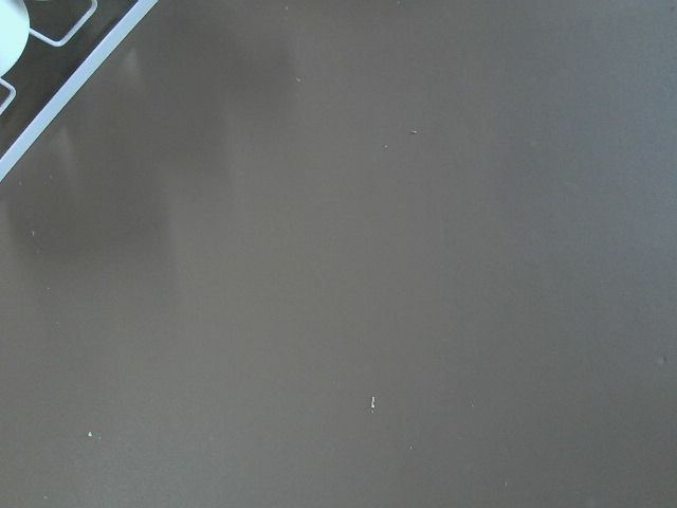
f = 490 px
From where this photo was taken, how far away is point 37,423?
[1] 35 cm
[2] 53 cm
[1] 35 cm

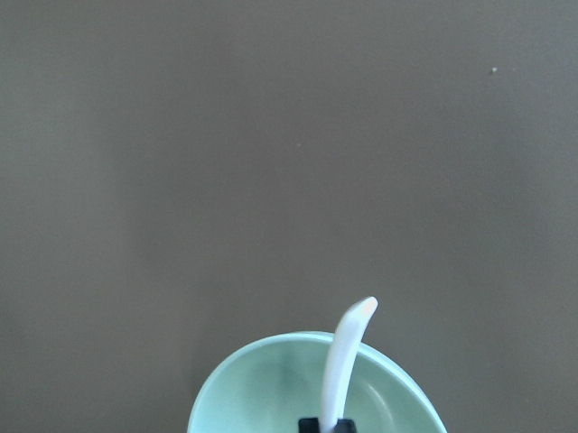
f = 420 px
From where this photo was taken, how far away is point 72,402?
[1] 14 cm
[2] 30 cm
[2] 30 cm

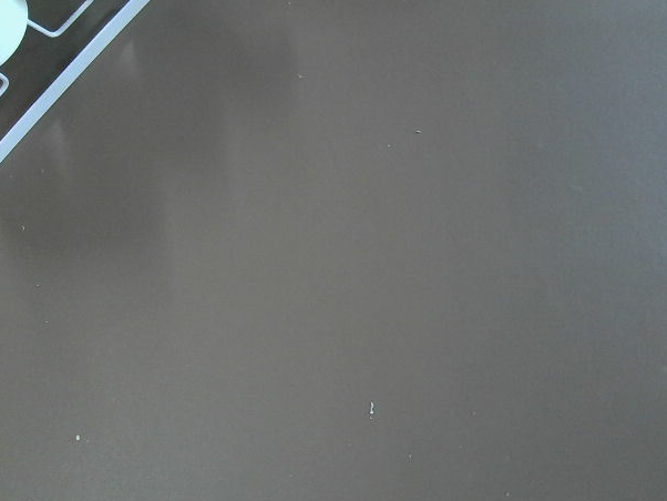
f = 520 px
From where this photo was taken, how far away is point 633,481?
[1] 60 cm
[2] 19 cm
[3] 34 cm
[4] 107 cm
[3] 34 cm

